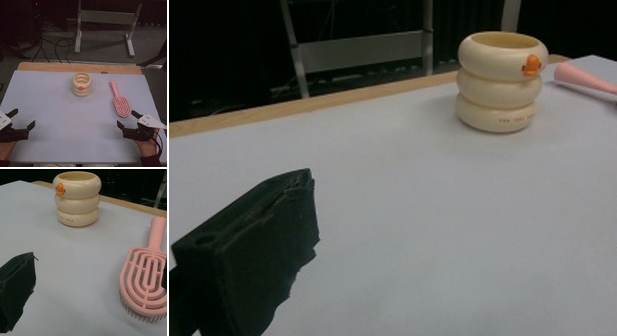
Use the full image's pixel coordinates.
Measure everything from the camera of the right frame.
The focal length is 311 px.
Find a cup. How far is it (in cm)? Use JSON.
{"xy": [500, 81], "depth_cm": 33.9}
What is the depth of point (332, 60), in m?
1.650
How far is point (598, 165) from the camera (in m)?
0.328
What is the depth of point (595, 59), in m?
0.651
